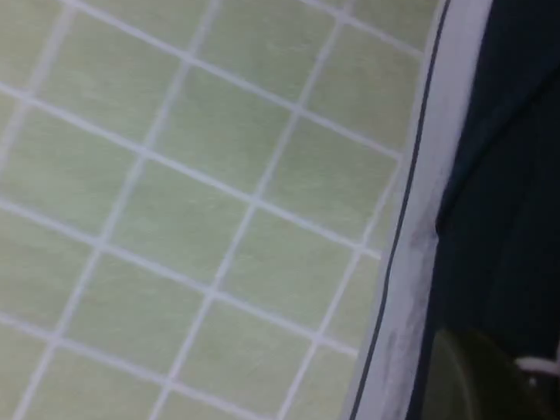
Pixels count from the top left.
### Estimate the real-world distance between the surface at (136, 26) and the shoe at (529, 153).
17.4 cm

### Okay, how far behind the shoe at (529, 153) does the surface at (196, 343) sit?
14.3 cm

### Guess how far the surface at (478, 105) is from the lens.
14.1 cm

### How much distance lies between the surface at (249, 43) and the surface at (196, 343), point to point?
12.0 cm

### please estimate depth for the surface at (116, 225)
26.6 cm

